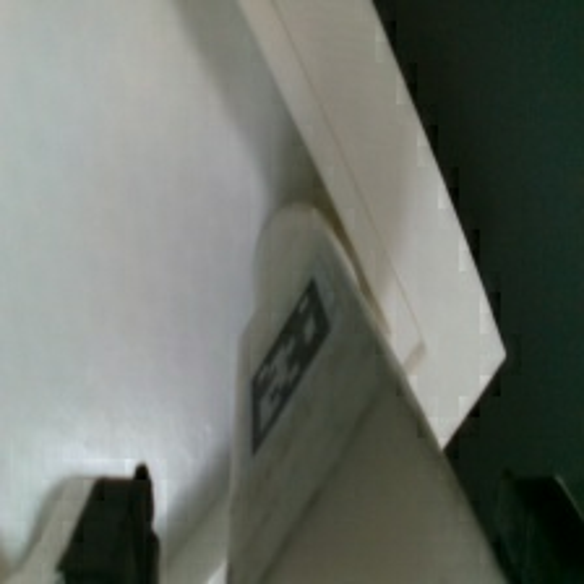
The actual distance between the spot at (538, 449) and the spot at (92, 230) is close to 182 millimetres.
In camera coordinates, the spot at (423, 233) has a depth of 123 millimetres.
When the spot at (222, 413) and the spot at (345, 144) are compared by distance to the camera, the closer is the spot at (345, 144).
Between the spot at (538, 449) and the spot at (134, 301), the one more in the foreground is the spot at (134, 301).
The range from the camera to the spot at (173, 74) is 132 millimetres.
